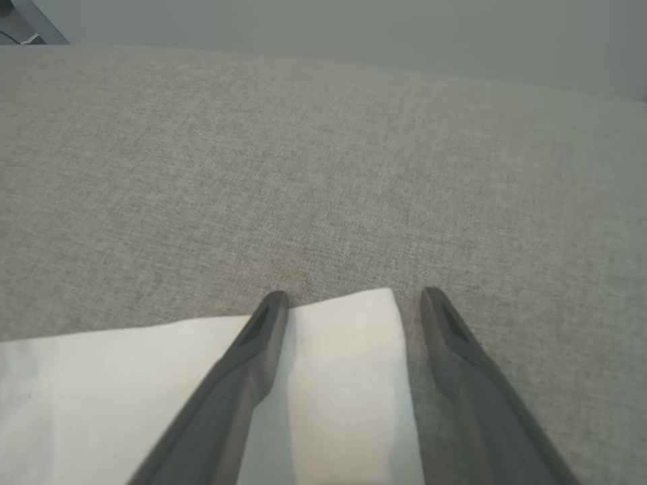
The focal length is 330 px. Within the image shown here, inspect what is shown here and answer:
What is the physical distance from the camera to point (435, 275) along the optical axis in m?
0.109

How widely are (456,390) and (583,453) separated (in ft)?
0.161

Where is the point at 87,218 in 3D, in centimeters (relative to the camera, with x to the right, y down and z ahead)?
(-9.8, -1.0, 14.5)

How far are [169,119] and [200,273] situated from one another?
9.2 centimetres

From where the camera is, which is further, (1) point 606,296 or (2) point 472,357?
(1) point 606,296

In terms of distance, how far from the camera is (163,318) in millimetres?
115

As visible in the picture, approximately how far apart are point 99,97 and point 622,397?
0.865ft

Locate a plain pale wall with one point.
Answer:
(351,27)

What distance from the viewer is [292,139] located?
0.496 ft

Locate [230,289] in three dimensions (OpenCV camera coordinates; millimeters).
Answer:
(-31, 16, 115)

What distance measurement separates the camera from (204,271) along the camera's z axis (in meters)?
0.120

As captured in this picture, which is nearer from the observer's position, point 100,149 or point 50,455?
point 50,455

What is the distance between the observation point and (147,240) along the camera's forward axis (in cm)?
13.2

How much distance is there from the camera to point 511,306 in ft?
0.330

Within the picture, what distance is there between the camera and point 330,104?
16.2cm

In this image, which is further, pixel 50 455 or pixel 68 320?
pixel 68 320

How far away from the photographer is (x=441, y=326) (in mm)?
83

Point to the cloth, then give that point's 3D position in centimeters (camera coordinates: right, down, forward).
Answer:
[351,168], at (1.1, -3.0, 13.6)

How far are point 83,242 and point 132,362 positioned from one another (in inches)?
2.37
